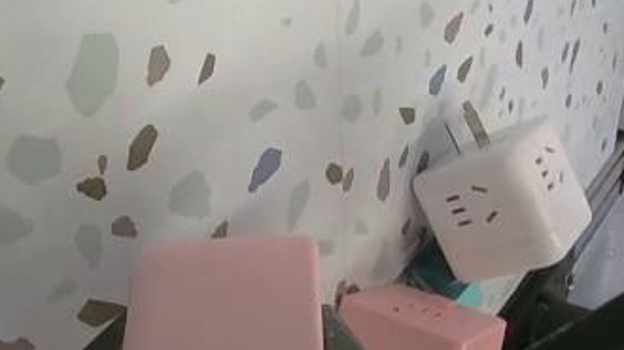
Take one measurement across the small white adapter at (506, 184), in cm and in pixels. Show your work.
Physical size ≈ 6.9 cm
Edges: (429, 220), (565, 158)
Size in the image = √((565 − 429)² + (220 − 158)²) = 149 px
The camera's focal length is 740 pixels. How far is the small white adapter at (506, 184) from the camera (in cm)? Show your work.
Distance from the camera = focal length × physical size / size in the image = 740 × 6.9 / 149 = 34.3 cm
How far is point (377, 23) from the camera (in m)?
0.292
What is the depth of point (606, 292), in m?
0.866
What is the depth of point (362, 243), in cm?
32.9
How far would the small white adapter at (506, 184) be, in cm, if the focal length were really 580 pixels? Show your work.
Distance from the camera = focal length × physical size / size in the image = 580 × 6.9 / 149 = 26.9 cm
